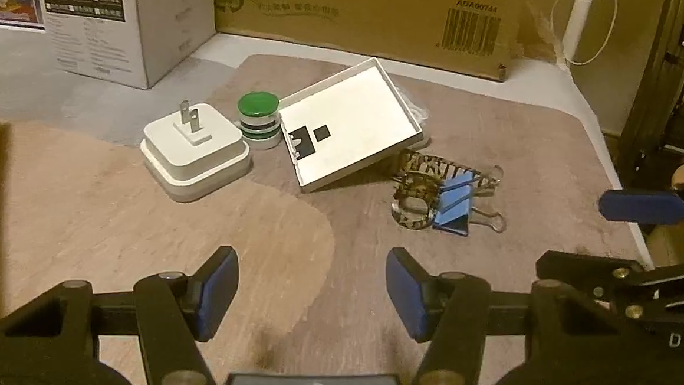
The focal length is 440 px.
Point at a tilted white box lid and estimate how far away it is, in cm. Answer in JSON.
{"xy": [351, 129], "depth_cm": 30.7}
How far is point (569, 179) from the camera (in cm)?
31.6
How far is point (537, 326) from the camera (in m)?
0.072
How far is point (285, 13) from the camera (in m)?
0.442
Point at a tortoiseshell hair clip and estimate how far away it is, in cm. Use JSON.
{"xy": [417, 188], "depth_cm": 29.5}
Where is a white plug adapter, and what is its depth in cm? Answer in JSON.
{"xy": [194, 152], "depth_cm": 27.1}
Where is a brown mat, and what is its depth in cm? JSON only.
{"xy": [149, 222], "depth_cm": 25.7}
